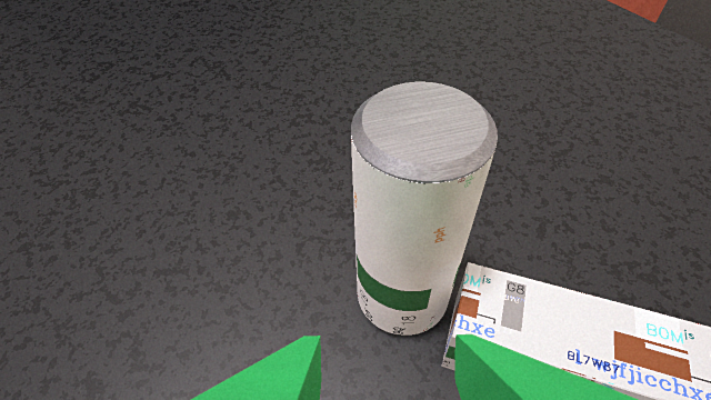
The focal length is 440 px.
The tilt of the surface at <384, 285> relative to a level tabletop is 90°.
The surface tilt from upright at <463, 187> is 0°.
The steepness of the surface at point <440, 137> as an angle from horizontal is 0°.
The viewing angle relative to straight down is 40°.
